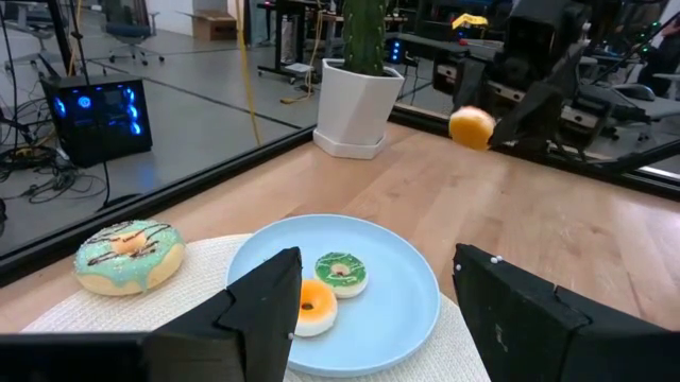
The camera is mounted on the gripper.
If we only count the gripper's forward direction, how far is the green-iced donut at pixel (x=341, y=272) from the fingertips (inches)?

Still 7 inches.

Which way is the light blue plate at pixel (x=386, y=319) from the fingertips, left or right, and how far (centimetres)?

Should be 3 centimetres to the right.

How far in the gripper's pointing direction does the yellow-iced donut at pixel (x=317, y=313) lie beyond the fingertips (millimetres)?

127 millimetres forward.

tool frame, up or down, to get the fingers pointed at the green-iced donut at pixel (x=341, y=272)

To aim directly at the green-iced donut at pixel (x=341, y=272), the end effector must shift, in its own frame, down.

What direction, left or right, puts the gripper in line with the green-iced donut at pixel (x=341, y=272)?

Left, I think.

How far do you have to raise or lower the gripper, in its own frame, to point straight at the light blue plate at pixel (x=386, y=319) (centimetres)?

For the arm to point straight at the light blue plate at pixel (x=386, y=319), its up/down shift in the gripper's own frame is 15 centimetres down.

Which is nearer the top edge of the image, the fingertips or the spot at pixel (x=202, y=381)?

The fingertips are closer to the top edge than the spot at pixel (x=202, y=381).

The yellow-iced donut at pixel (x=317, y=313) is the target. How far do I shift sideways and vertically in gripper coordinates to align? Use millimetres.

Shift 31 millimetres to the left and 126 millimetres down.

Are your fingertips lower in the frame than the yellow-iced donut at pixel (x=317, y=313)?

No.

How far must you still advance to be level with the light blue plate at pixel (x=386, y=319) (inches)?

Close to 6 inches.

